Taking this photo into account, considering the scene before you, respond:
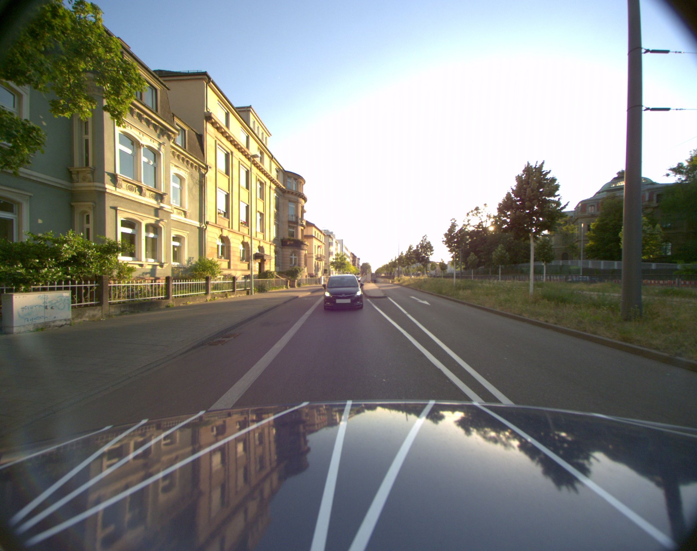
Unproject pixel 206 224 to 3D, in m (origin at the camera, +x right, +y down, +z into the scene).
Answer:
(-10.84, -4.05, 18.49)

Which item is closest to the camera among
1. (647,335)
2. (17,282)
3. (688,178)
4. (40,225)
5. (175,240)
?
(647,335)

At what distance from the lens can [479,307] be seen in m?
10.6

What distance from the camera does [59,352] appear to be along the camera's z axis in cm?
526

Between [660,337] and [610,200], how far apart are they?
62.9m

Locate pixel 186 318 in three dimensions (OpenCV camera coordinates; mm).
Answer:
(-6027, 1479, 9048)

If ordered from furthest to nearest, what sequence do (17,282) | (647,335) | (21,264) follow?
1. (21,264)
2. (17,282)
3. (647,335)

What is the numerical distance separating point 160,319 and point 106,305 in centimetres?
166

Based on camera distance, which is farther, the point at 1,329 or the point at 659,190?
the point at 659,190

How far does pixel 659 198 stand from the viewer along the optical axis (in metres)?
45.1

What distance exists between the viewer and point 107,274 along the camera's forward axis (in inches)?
369

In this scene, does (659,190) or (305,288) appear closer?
(305,288)

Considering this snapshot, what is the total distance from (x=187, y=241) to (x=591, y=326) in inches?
807

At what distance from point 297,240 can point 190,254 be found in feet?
63.4

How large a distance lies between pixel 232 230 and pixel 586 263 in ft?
201

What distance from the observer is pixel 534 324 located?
6997mm

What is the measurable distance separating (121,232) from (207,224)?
7703mm

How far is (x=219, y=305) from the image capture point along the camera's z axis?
41.3ft

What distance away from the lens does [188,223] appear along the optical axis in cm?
1667

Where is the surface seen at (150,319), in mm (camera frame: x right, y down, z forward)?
(-7007, 1455, 8622)

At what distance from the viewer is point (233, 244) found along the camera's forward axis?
72.7 feet

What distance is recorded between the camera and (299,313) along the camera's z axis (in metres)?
11.1
